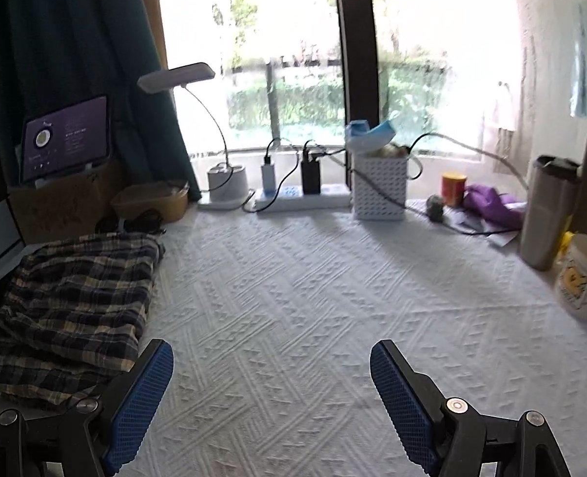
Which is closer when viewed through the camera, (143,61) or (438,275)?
(438,275)

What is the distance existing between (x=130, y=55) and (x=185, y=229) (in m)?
0.387

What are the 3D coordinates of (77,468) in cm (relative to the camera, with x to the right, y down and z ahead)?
(-4.7, 4.9, 3.7)

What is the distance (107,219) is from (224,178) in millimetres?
263

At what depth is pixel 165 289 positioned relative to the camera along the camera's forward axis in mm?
385

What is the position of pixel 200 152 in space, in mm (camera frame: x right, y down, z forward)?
(-223, -211, 685)

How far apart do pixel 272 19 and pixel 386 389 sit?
2.271ft

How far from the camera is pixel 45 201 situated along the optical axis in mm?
481

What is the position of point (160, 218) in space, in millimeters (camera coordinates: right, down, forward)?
(-259, -42, 547)

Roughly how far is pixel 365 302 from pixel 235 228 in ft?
0.927

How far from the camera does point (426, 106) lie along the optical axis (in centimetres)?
55.9

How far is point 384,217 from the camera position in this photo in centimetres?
52.6

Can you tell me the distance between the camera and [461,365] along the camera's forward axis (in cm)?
24.6

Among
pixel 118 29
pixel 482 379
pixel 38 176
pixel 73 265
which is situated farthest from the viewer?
pixel 38 176

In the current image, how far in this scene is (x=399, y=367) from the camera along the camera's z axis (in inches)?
3.47

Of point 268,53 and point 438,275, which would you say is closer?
point 438,275

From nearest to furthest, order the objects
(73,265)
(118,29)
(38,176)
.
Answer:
1. (73,265)
2. (118,29)
3. (38,176)

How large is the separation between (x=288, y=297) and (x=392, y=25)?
569mm

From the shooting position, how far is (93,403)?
0.060 m

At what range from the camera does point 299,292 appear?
0.368 m

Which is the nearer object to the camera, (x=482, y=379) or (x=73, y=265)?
(x=482, y=379)

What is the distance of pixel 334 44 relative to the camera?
0.549 metres

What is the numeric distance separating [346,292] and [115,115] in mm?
608
